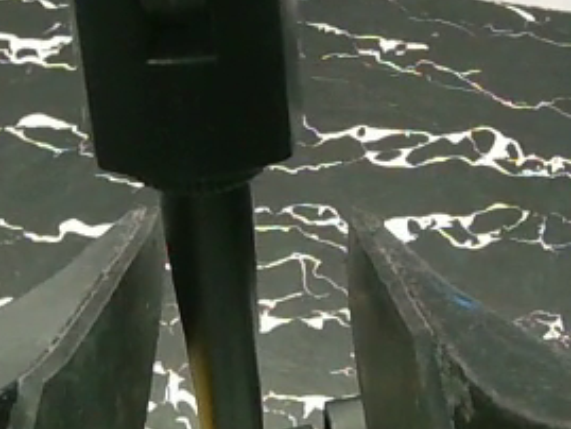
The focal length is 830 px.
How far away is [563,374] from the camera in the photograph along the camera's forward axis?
8.0cm

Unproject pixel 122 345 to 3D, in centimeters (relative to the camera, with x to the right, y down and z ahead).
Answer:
(-2.0, 1.6, 10.6)

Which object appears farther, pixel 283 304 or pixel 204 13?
pixel 283 304

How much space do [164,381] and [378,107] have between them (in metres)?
0.181

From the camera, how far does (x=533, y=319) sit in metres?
0.368

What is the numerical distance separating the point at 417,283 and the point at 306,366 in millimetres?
253

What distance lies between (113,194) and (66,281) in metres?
0.305

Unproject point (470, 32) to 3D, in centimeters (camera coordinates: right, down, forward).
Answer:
(10.5, -10.4, 46.9)

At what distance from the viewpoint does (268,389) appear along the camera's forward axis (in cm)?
35.0

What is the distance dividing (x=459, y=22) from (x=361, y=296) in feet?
1.239

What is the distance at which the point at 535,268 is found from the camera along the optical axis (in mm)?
382

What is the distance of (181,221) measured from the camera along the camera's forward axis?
0.105 meters

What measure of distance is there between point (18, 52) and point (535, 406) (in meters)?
0.443

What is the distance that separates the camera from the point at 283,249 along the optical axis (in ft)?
1.271

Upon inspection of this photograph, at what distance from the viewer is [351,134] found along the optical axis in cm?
42.7

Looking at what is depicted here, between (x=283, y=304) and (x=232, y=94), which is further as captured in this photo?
(x=283, y=304)

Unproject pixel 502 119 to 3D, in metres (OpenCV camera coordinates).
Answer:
(0.112, -0.050, 0.433)

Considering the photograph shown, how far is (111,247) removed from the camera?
12.1cm

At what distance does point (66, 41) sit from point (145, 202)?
0.126m

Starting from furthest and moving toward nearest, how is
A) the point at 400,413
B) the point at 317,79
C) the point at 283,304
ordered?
1. the point at 317,79
2. the point at 283,304
3. the point at 400,413

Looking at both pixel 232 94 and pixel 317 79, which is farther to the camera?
pixel 317 79

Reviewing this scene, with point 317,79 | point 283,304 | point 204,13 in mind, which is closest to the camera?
point 204,13

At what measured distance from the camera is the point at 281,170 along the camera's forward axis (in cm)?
41.3
